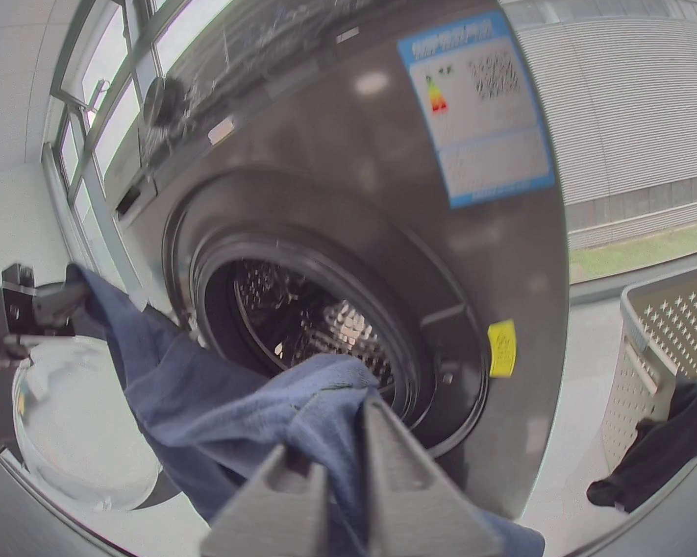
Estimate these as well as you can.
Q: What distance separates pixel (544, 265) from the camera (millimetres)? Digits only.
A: 143
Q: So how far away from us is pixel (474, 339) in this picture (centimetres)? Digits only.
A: 19.0
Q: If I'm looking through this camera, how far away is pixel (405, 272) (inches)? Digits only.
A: 7.6
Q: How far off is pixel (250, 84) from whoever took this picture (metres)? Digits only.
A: 0.154
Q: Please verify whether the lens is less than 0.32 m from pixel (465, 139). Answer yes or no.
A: yes
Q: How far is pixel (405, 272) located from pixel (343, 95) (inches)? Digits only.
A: 5.3
